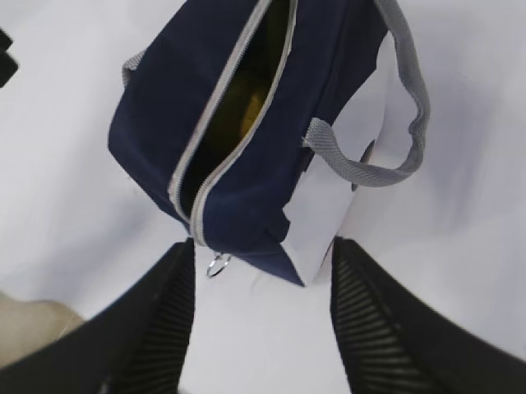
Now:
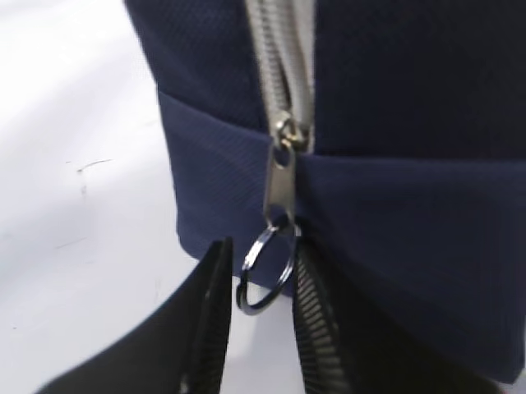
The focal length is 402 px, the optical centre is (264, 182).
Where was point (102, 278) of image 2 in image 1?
[155, 246]
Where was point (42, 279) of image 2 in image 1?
[128, 246]
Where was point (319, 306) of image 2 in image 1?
on the gripper
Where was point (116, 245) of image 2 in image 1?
[158, 229]
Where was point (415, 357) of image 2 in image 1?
on the gripper
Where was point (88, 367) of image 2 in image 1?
on the gripper
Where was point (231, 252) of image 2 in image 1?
on the gripper
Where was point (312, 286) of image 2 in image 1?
on the gripper
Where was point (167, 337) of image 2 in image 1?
on the gripper
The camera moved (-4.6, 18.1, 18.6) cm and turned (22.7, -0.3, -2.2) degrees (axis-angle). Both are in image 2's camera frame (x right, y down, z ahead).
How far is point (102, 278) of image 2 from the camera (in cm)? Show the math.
Match in image 1: (155, 246)
Lens distortion: small
Corrected for the turn = (155, 246) rotated by (-22.7, 0.3, 2.2) degrees = (134, 425)
Disparity in y = 425 - 278 = 147 px
Pixels from centre = 425 - 182 = 243 px
Depth = (focal length * move down - pixels from centre * move ahead) / disparity = (402 * 18.1 - 243 * 18.6) / 147 = (7276.2 - 4519.8) / 147 = 2756.4 / 147 = 18.8 cm
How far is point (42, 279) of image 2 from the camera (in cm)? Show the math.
Match in image 1: (128, 246)
Lens distortion: small
Corrected for the turn = (128, 246) rotated by (-22.7, 0.3, 2.2) degrees = (103, 424)
Disparity in y = 424 - 279 = 145 px
Pixels from centre = 424 - 182 = 242 px
Depth = (focal length * move down - pixels from centre * move ahead) / disparity = (402 * 18.1 - 242 * 18.6) / 145 = (7276.2 - 4501.2) / 145 = 2775 / 145 = 19.1 cm
